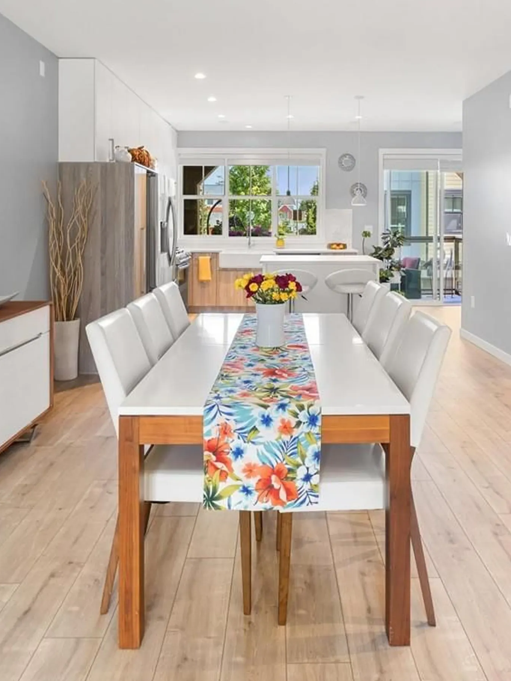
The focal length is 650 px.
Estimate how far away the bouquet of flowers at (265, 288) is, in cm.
274.8
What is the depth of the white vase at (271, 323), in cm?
272.5
